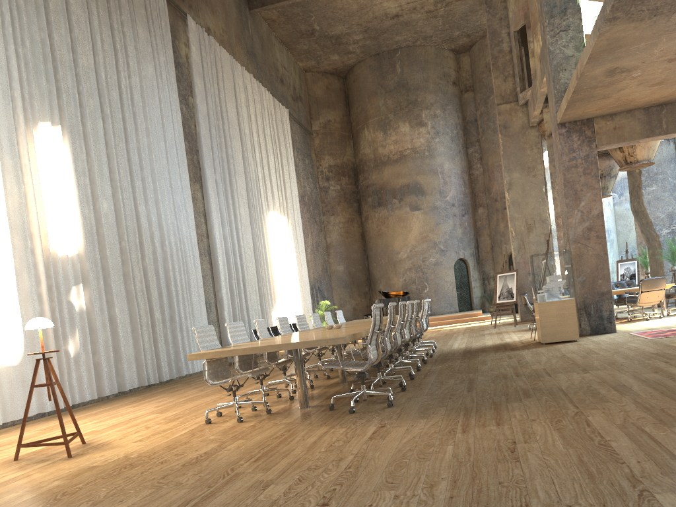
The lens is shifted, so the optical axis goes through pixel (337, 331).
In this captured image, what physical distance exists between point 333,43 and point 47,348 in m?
19.1

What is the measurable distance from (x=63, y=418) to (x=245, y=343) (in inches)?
125

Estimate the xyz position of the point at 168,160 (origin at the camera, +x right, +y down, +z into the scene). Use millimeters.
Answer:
(-3647, -3687, 12447)

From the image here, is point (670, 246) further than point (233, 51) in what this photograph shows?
No

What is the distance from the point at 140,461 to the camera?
4.65 meters

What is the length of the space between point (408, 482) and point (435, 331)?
15.6m

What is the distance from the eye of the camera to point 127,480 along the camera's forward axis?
4071 millimetres

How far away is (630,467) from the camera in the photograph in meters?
3.01

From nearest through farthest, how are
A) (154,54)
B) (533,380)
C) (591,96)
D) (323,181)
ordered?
(533,380), (591,96), (154,54), (323,181)

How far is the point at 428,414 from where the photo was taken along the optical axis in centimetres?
509

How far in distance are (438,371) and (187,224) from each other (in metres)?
7.53

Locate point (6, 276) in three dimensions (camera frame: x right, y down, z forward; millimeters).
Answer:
(-4483, -744, 7840)

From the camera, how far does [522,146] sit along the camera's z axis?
56.2ft

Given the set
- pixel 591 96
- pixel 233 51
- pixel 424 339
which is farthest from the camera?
pixel 233 51

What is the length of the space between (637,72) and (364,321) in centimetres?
571

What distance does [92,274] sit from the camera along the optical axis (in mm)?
9528

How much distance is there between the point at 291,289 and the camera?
19.6m

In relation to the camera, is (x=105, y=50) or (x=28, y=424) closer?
(x=28, y=424)

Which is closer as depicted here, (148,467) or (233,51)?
(148,467)

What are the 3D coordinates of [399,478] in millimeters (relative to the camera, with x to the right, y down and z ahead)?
(350, 838, 3323)

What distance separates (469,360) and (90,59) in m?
8.35

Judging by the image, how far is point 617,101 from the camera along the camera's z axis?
31.2ft

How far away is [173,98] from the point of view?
13.0 m
